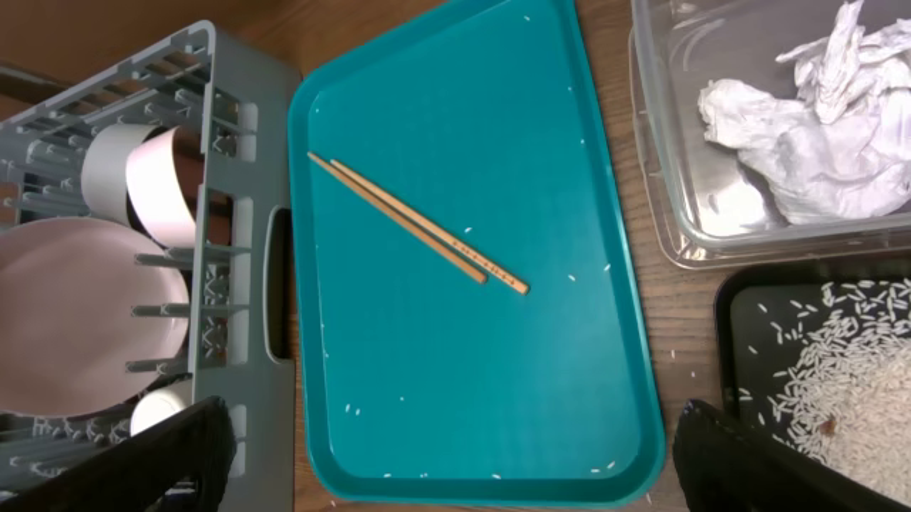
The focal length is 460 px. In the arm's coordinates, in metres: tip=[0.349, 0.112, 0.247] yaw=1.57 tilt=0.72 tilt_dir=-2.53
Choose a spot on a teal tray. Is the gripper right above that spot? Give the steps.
Teal tray: at (481, 398)
Spot straight below the gripper: (616, 351)
Offset right in the picture ≈ -0.102 m
Offset up in the picture ≈ -0.040 m
Picture right, in the arm's axes = (cos(yaw), sin(yaw)) = (cos(1.57), sin(1.57)) = (0.001, 1.000)
Picture up, in the arm's axes = (-sin(yaw), cos(yaw)) = (-1.000, 0.001)
Move = offset right × picture right + offset up × picture up = -0.102 × (0.001, 1.000) + (-0.040) × (-1.000, 0.001) = (0.040, -0.102) m
Target = tip + move = (0.349, 0.112) + (0.040, -0.102) = (0.389, 0.010) m
Length of the move = √(0.040² + (-0.102)²) = 0.110 m
Lined up (within 0.02 m)? 0.110 ≥ 0.02, so no
